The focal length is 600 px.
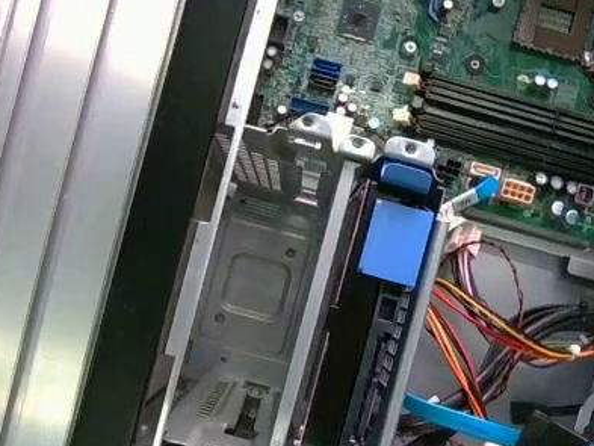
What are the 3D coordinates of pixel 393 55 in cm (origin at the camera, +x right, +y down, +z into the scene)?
(5.6, -9.6, 35.4)

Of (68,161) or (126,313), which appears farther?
(68,161)

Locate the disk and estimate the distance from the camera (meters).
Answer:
(351,360), 0.204 meters

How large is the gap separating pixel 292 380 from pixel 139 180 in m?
0.084

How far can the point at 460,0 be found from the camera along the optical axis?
0.358 metres

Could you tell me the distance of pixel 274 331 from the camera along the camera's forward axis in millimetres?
353

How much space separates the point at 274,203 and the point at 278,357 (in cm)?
9.2

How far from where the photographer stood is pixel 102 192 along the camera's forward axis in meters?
0.366

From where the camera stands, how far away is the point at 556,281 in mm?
355

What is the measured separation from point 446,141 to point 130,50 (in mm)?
196

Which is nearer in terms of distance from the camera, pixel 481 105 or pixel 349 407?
pixel 349 407

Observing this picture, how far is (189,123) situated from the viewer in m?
0.191

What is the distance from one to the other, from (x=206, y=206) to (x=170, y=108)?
0.032 meters

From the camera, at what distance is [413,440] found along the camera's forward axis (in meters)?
0.288

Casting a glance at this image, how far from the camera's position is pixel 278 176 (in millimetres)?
299

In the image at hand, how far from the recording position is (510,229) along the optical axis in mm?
357

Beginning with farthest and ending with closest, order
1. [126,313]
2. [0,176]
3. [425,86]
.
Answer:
[0,176] > [425,86] > [126,313]

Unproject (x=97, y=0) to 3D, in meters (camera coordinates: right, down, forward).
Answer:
(-0.120, -0.133, 0.376)
